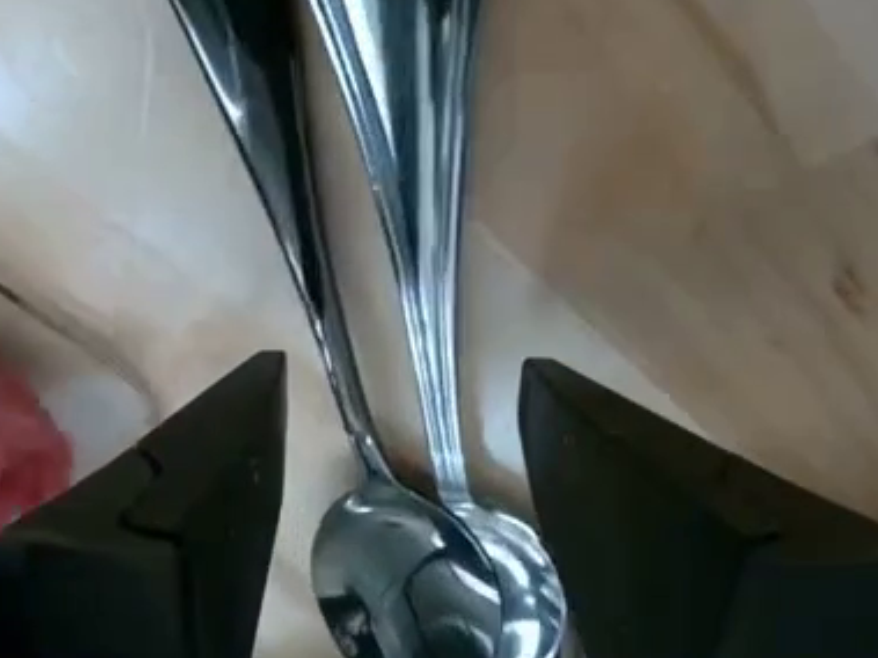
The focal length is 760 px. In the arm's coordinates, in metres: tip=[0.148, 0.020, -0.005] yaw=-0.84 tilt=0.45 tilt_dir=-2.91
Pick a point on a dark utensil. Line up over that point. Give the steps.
Dark utensil: pixel (211, 47)
Going straight down, the gripper lands at: (416, 364)
Offset right in the image ≈ -0.027 m
Offset up in the image ≈ 0.047 m
Image right, in the arm's axes = (cos(yaw), sin(yaw)) = (cos(-0.84), sin(-0.84)) = (0.667, -0.745)
Image up, in the arm's axes = (-sin(yaw), cos(yaw)) = (0.745, 0.667)
Move = offset right × image right + offset up × image up = -0.027 × (0.667, -0.745) + 0.047 × (0.745, 0.667) = (0.017, 0.051) m
Target = tip + move = (0.148, 0.020) + (0.017, 0.051) = (0.165, 0.071) m
Distance to move = √(0.017² + 0.051²) = 0.054 m
Lined up to begin with (within 0.02 m)? 0.054 ≥ 0.02, so no
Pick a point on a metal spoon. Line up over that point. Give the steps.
Metal spoon: pixel (404, 186)
Going straight down, the gripper lands at: (416, 364)
Offset right in the image ≈ -0.005 m
Offset up in the image ≈ 0.032 m
Image right, in the arm's axes = (cos(yaw), sin(yaw)) = (cos(-0.84), sin(-0.84)) = (0.667, -0.745)
Image up, in the arm's axes = (-sin(yaw), cos(yaw)) = (0.745, 0.667)
Move = offset right × image right + offset up × image up = -0.005 × (0.667, -0.745) + 0.032 × (0.745, 0.667) = (0.021, 0.025) m
Target = tip + move = (0.148, 0.020) + (0.021, 0.025) = (0.169, 0.045) m
Distance to move = √(0.021² + 0.025²) = 0.033 m
Lined up to begin with (within 0.02 m)? 0.033 ≥ 0.02, so no
